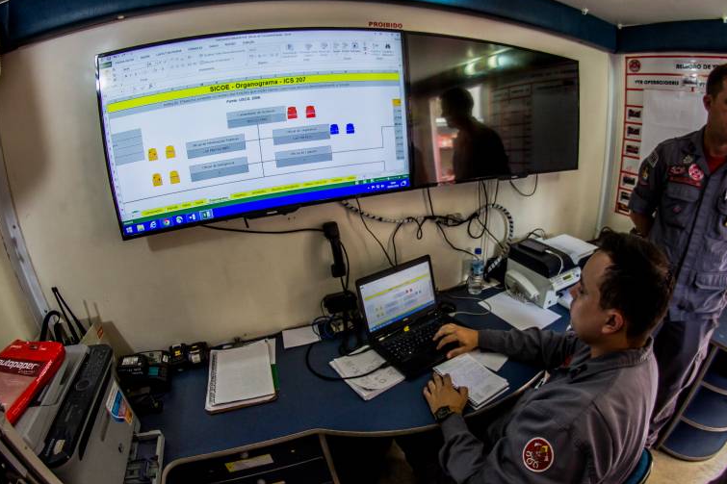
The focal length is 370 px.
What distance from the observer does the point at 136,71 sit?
1.28 metres

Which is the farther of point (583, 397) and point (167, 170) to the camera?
point (167, 170)

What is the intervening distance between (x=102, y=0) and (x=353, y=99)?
0.88 metres

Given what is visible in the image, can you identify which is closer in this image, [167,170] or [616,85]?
[167,170]

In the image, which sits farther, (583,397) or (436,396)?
(436,396)

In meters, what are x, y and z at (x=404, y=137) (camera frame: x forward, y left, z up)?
(1.58, -0.18, 0.45)

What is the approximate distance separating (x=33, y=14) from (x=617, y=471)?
7.53ft

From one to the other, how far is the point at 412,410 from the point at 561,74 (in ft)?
5.71

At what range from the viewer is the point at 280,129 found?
55.8 inches

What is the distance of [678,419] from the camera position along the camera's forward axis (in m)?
1.80

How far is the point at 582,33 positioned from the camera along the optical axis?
6.29ft

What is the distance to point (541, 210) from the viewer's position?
7.33 feet

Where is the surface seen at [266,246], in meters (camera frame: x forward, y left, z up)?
(1.71, 0.43, -0.02)

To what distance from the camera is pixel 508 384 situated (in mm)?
1383

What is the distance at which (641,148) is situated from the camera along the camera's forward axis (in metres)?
2.19

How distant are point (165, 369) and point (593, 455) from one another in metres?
1.56

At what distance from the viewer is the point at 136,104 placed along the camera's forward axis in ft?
4.24

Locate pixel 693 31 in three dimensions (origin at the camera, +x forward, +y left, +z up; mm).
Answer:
(1789, -1722, 1099)

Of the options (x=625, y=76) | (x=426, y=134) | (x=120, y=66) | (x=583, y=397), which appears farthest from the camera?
(x=625, y=76)

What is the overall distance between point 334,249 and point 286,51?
0.81 metres

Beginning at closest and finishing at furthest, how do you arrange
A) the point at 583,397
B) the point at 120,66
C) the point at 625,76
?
the point at 583,397 → the point at 120,66 → the point at 625,76

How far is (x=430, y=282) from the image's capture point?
181cm

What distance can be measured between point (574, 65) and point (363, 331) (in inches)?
67.5
